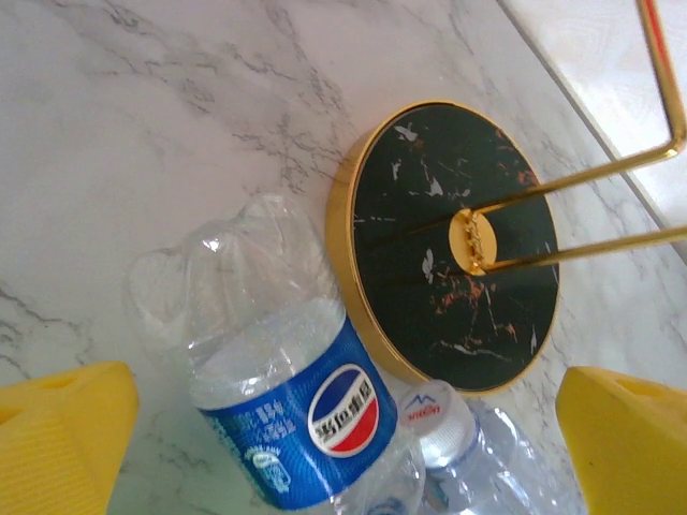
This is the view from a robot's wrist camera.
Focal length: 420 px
Query: Between the spot at pixel 41,325 and the spot at pixel 192,16, which is further from where the shot was taken?
Result: the spot at pixel 192,16
Query: Between the spot at pixel 383,354 and the spot at pixel 347,357, which is further from where the shot was taken?
Result: the spot at pixel 383,354
Query: Between the spot at pixel 587,343 and the spot at pixel 269,182, which is further from where the shot was taken?
Result: the spot at pixel 587,343
Query: Please report the distance between the lens and the spot at pixel 589,444. (in m) No need to be exact.
Result: approximately 0.08 m
